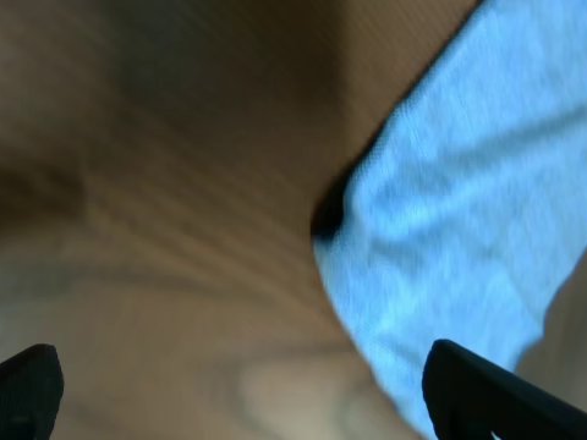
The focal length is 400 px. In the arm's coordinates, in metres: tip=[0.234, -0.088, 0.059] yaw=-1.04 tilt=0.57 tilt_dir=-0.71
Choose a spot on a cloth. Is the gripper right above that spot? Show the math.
Cloth: pixel (481, 193)
Going straight down, the gripper lands at: (135, 260)
Gap right in the picture ~ 0.236 m
Gap up in the picture ~ 0.004 m
Picture right, in the arm's axes = (cos(yaw), sin(yaw)) = (cos(-1.04), sin(-1.04)) = (0.506, -0.862)
Picture up, in the arm's axes = (-sin(yaw), cos(yaw)) = (0.862, 0.506)
Move = gap right * picture right + gap up * picture up = 0.236 * (0.506, -0.862) + 0.004 * (0.862, 0.506) = (0.123, -0.201) m
Goal = tip + move = (0.234, -0.088) + (0.123, -0.201) = (0.357, -0.289) m
Distance to move = sqrt(0.123**2 + (-0.201)**2) = 0.236 m
Lined up (within 0.02 m)? 0.236 >= 0.02, so no
